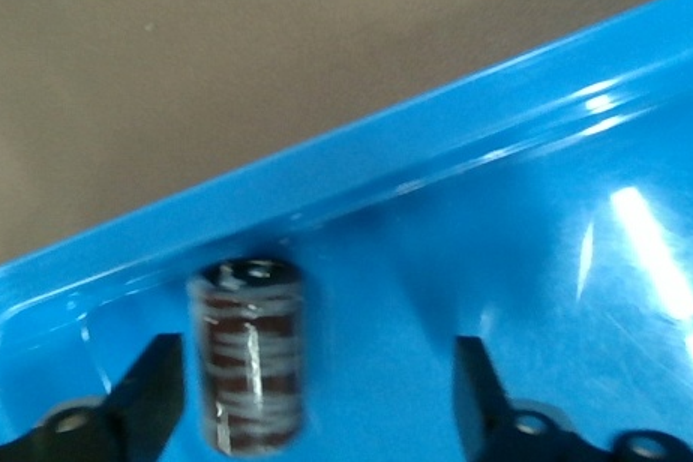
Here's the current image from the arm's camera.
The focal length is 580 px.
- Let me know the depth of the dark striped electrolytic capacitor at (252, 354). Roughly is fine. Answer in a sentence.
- The dark striped electrolytic capacitor at (252, 354) sits about 15 centimeters away.
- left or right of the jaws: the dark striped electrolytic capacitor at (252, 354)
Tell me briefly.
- From what I can see, left.
